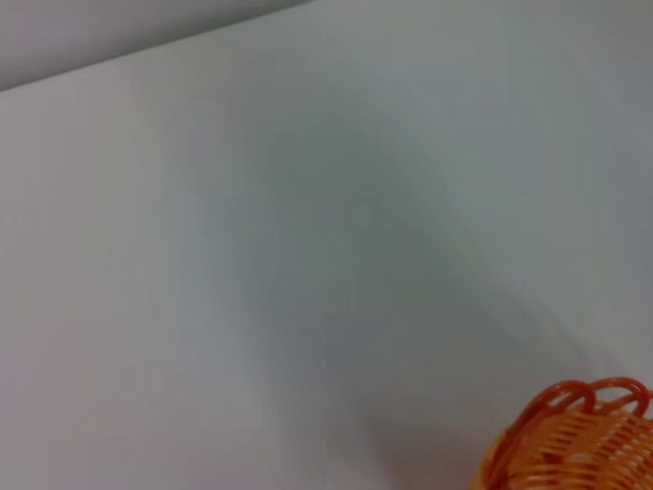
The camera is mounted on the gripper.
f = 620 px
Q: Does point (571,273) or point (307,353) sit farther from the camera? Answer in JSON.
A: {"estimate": "point (571,273)"}
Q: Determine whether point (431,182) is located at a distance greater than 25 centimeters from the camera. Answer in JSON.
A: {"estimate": true}
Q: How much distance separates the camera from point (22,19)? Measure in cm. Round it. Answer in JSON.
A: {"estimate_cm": 28}
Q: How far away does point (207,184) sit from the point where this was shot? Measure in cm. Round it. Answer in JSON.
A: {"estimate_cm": 31}
